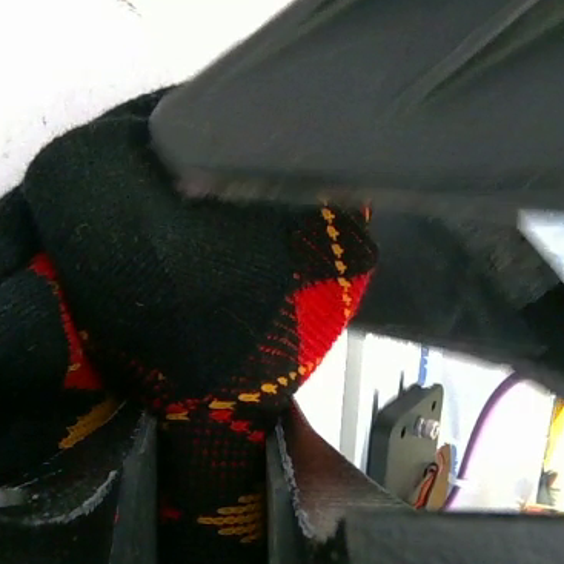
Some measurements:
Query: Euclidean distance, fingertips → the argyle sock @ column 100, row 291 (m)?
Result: 0.057 metres from the fingertips.
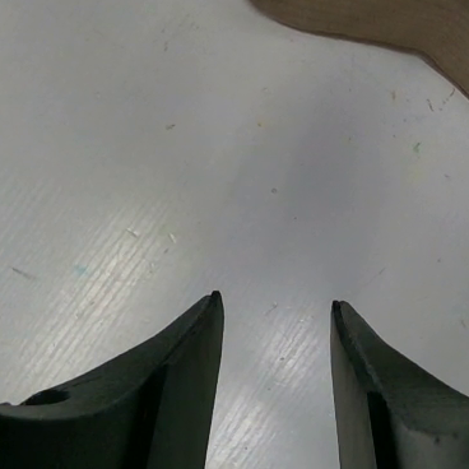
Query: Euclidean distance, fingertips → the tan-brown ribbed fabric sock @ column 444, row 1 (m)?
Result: 0.278 metres from the fingertips.
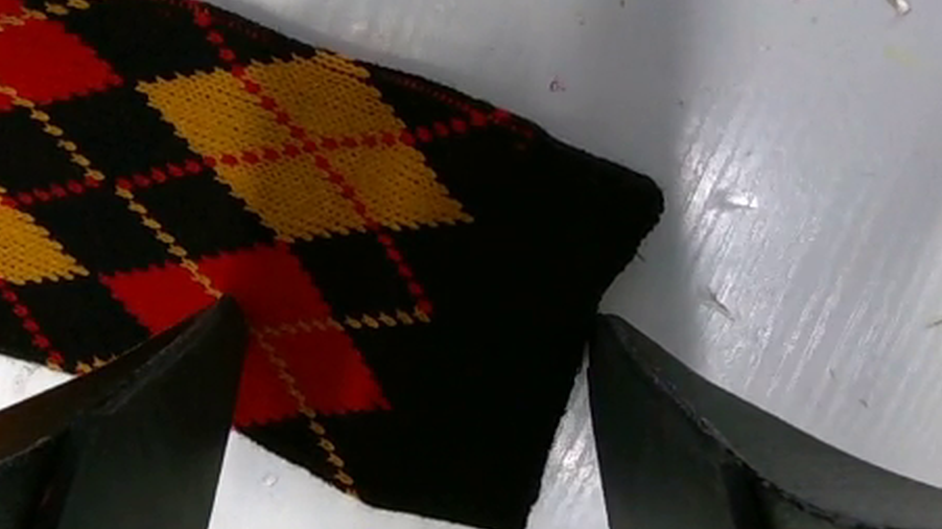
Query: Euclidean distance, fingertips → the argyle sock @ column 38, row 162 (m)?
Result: 0.073 metres from the fingertips.
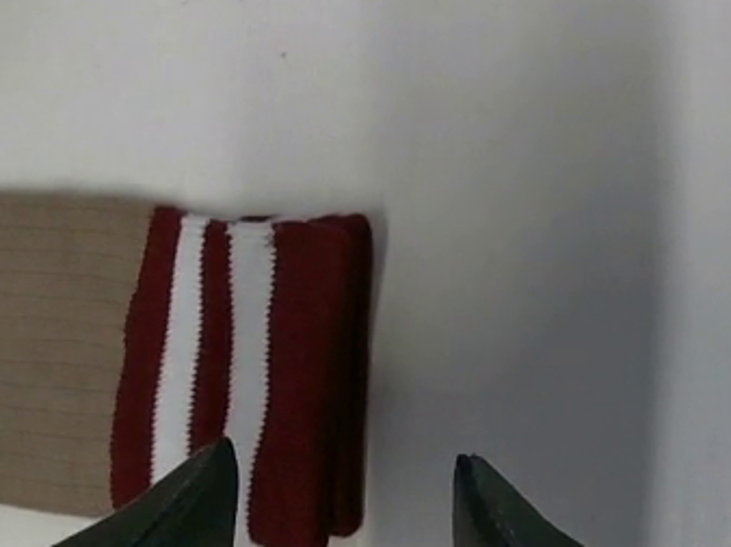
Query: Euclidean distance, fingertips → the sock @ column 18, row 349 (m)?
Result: 0.110 metres from the fingertips.
